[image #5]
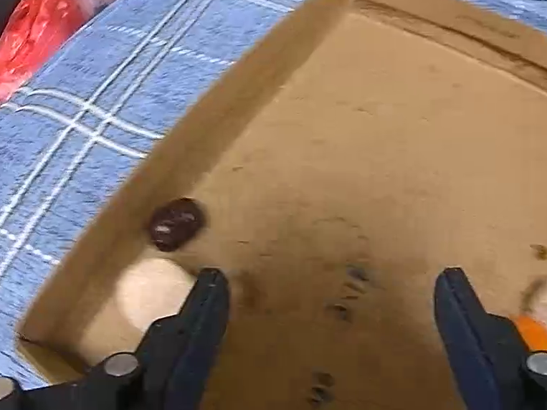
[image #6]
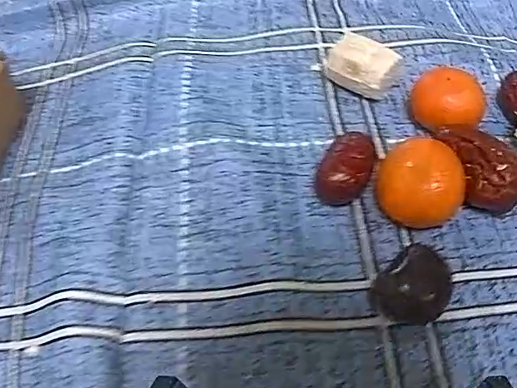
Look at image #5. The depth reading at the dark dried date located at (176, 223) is 17.3 cm.
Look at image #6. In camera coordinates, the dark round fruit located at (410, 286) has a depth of 16.1 cm.
